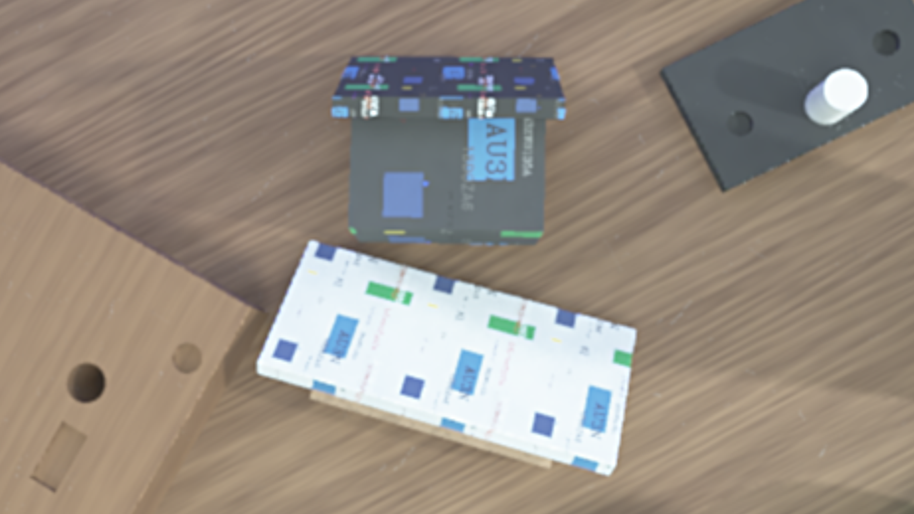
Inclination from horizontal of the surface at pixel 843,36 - 0 degrees
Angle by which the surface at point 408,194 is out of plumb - 90 degrees
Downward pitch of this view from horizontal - 83 degrees
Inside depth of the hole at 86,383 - 4cm
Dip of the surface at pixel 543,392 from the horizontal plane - 31 degrees
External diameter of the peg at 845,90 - 2cm
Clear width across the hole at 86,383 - 2cm
